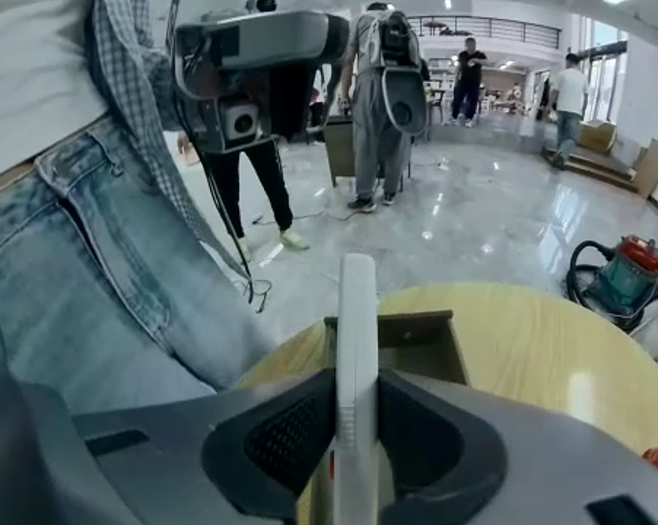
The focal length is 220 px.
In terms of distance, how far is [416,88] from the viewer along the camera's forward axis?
1297 millimetres

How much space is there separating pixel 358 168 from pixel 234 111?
185.6cm

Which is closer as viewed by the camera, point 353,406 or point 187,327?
point 353,406

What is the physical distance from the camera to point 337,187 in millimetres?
2547

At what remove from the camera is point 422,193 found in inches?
84.05

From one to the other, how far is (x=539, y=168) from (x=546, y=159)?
27.83 inches

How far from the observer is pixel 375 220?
186.9 centimetres

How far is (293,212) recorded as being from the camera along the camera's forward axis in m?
2.273

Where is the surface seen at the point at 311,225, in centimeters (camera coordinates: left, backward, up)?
(16.1, -201.2, 33.7)

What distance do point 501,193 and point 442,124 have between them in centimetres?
247.1

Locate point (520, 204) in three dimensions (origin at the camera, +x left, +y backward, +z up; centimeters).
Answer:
(-188.7, -172.5, 59.3)

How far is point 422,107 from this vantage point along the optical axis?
136.4cm

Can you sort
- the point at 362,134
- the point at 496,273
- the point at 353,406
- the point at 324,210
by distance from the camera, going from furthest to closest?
the point at 324,210, the point at 362,134, the point at 496,273, the point at 353,406

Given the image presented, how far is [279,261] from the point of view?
1.713 meters

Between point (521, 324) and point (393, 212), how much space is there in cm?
184.6

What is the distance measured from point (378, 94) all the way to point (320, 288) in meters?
1.447

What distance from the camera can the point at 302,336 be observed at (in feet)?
0.831

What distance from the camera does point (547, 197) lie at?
5.778 ft

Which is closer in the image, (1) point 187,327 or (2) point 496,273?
(1) point 187,327

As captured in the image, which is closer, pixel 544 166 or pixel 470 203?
pixel 470 203

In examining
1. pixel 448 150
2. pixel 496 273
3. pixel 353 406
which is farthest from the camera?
pixel 448 150

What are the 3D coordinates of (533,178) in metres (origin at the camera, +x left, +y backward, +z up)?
(-2.643, -2.131, 1.134)

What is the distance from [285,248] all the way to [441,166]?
234.5 cm
